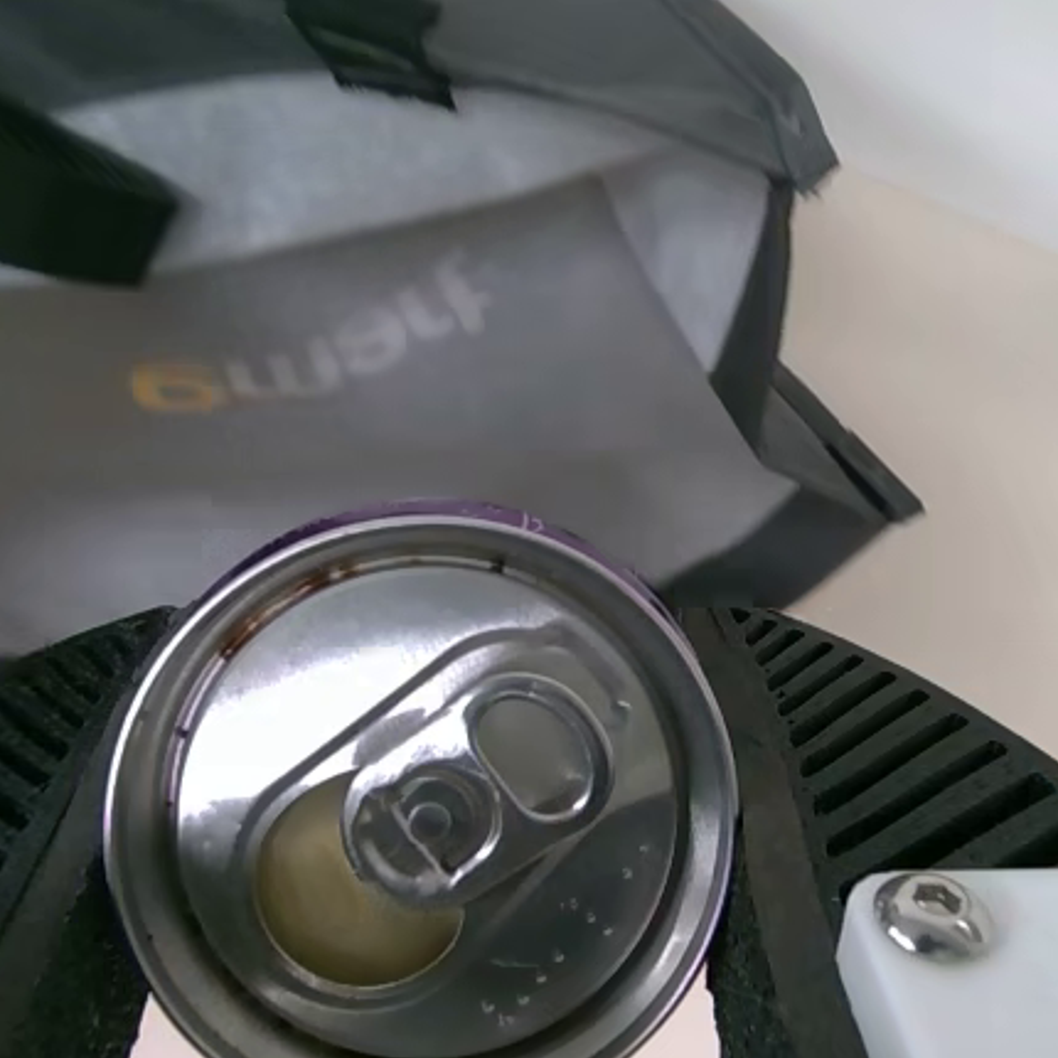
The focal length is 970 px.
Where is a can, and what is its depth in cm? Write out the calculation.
Position in the image: (421, 791)
Edge pixels: (107, 820), (734, 820)
Size in the image = 734 - 107 = 627 px
Physical size ~ 5.4 cm
Distance from the camera = focal length * physical size / size in the image = 970 * 5.4 / 627 = 8.4 cm
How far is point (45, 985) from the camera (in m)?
0.069
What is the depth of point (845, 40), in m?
0.413
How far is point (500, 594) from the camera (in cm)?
8.6
